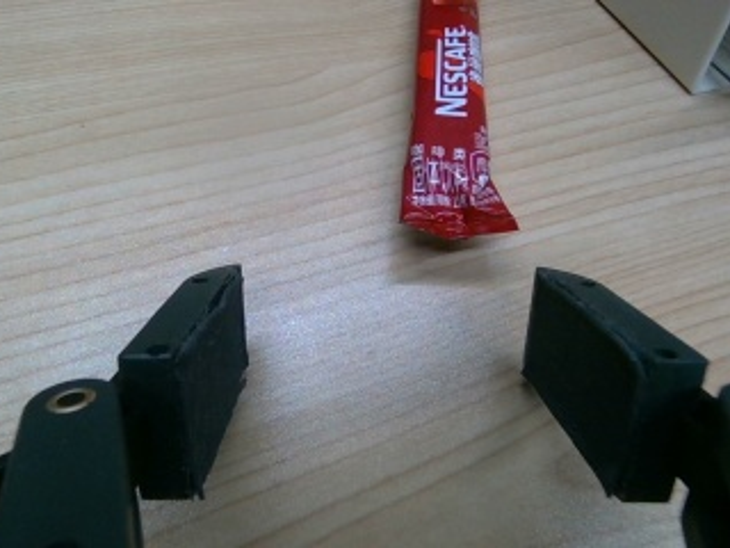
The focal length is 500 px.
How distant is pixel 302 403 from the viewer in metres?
0.11

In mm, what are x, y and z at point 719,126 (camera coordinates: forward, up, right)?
(160, 46, 111)

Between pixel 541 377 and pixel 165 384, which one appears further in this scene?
pixel 541 377

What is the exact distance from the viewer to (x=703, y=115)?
0.16 meters

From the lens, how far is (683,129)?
0.16 meters

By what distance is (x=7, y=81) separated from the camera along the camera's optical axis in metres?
0.14

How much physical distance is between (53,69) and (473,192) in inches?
5.29

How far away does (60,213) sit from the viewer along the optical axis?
12.3cm

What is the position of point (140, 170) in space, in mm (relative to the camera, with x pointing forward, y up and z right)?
(132, 29, -62)

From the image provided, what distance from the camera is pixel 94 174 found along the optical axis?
0.426ft

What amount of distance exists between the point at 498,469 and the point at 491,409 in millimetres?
12

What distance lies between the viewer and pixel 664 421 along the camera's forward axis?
66 millimetres

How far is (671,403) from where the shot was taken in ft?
0.21

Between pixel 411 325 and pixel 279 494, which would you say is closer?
pixel 279 494

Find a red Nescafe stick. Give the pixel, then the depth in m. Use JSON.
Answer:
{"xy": [450, 126], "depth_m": 0.130}

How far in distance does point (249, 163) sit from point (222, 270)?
5.7 centimetres

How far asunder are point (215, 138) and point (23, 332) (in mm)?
71
